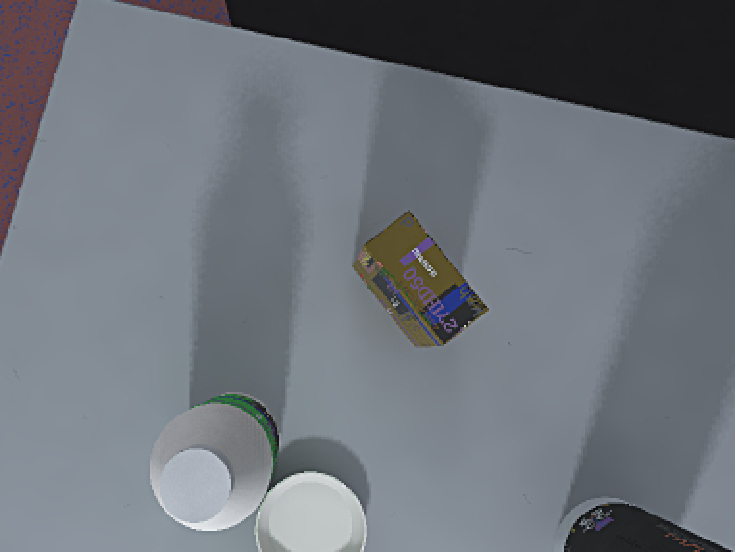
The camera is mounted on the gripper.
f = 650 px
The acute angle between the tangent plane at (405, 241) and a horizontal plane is 0°.
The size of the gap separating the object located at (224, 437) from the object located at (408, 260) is 3.9 in.
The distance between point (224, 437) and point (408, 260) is 5.1 in.
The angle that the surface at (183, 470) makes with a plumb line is 90°.
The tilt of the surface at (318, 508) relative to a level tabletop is 0°.
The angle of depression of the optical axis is 81°.
